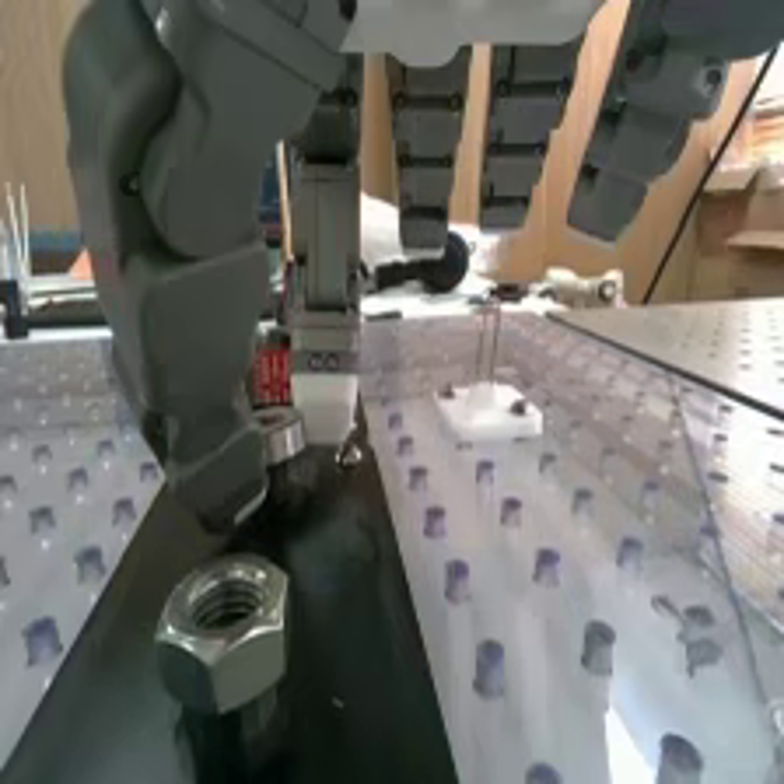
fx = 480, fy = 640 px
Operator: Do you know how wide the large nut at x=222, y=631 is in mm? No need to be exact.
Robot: 18
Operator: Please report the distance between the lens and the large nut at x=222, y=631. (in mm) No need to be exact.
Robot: 69
